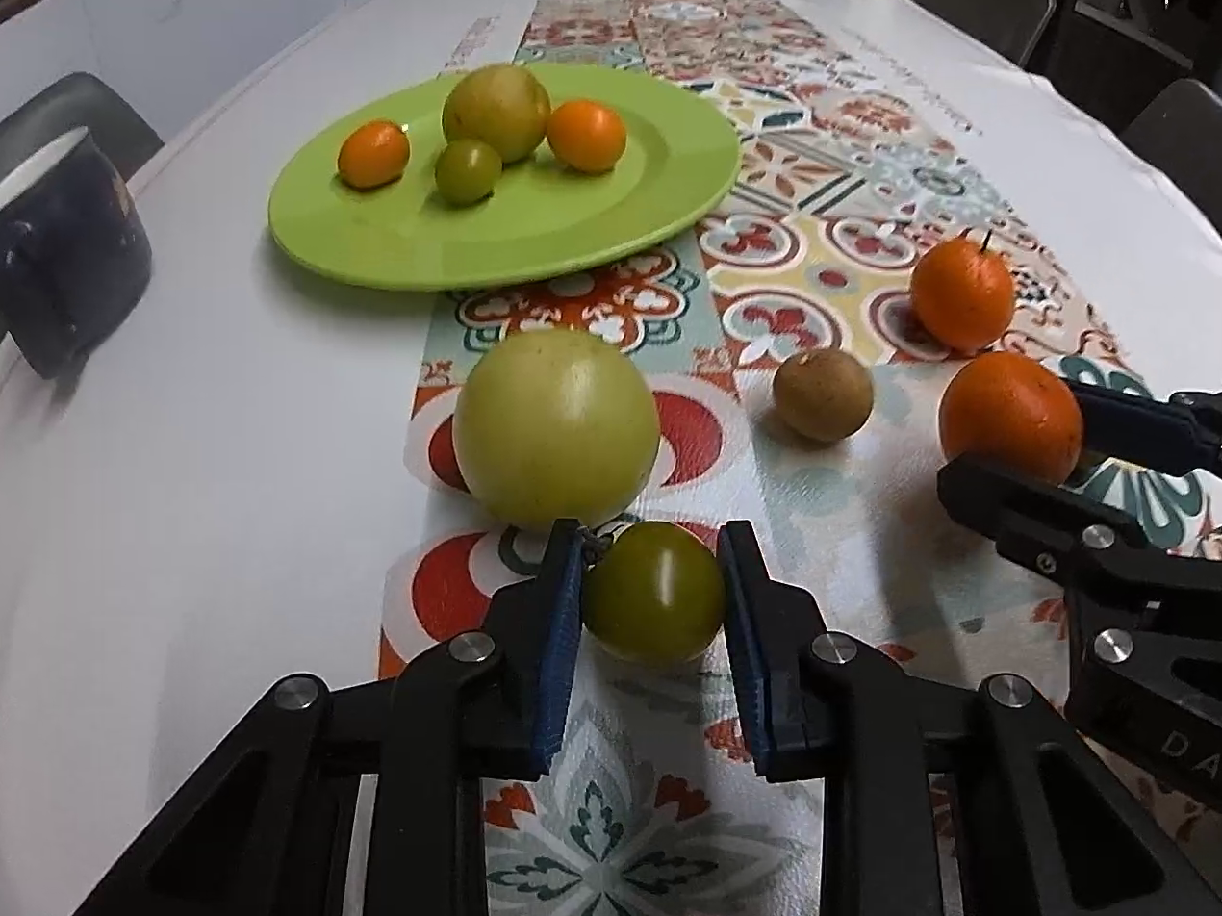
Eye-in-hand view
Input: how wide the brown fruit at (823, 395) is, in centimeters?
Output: 2.9 cm
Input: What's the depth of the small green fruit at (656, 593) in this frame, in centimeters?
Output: 10.3 cm
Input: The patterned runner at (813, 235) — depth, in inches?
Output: 9.4 in
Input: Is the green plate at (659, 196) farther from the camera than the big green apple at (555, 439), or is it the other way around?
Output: the green plate
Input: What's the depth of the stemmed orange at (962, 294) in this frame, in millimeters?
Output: 178 mm
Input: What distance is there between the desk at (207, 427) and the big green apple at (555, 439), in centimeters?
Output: 13.7 cm
